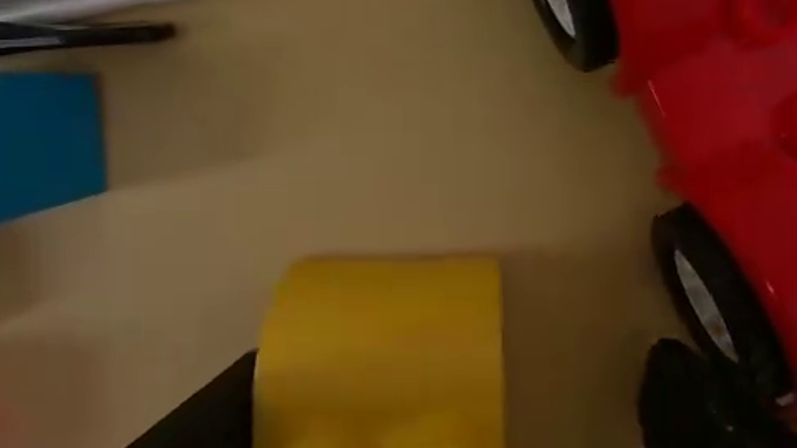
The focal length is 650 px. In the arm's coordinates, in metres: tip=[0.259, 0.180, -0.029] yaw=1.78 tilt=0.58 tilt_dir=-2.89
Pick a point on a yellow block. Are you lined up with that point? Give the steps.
Yellow block: at (383, 409)
Where the gripper would land: (463, 382)
Error right in the picture ≈ -0.009 m
Error up in the picture ≈ 0.000 m
Picture right, in the arm's axes = (cos(yaw), sin(yaw)) = (cos(1.78), sin(1.78)) = (-0.208, 0.978)
Picture up, in the arm's axes = (-sin(yaw), cos(yaw)) = (-0.978, -0.208)
Move = error right · picture right + error up · picture up = -0.009 · (-0.208, 0.978) + 0.000 · (-0.978, -0.208) = (0.002, -0.009) m
New position = tip + move = (0.259, 0.180) + (0.002, -0.009) = (0.261, 0.171) m
Length of the move = √(0.002² + (-0.009)²) = 0.009 m
Lined up (within 0.02 m)? 0.009 < 0.02, so yes
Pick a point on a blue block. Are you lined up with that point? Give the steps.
Blue block: at (15, 150)
Where the gripper would land: (463, 382)
Error right in the picture ≈ -0.059 m
Error up in the picture ≈ 0.032 m
Picture right, in the arm's axes = (cos(yaw), sin(yaw)) = (cos(1.78), sin(1.78)) = (-0.208, 0.978)
Picture up, in the arm's axes = (-sin(yaw), cos(yaw)) = (-0.978, -0.208)
Move = error right · picture right + error up · picture up = -0.059 · (-0.208, 0.978) + 0.032 · (-0.978, -0.208) = (-0.019, -0.064) m
New position = tip + move = (0.259, 0.180) + (-0.019, -0.064) = (0.240, 0.116) m
Length of the move = √((-0.019)² + (-0.064)²) = 0.067 m
Lined up (within 0.02 m)? 0.067 ≥ 0.02, so no
